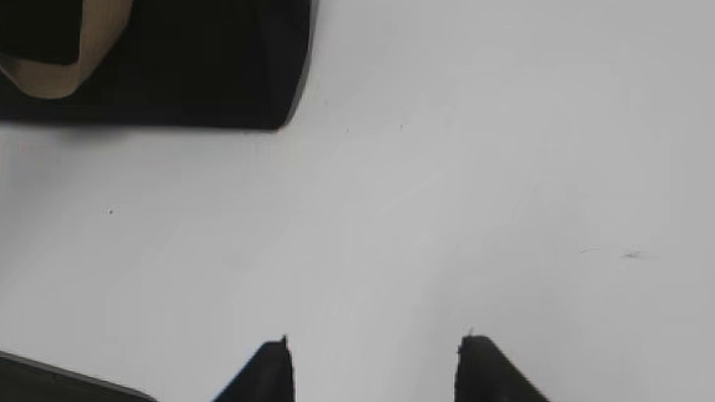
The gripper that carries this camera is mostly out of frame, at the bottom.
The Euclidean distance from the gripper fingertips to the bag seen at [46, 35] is 35.2 cm.
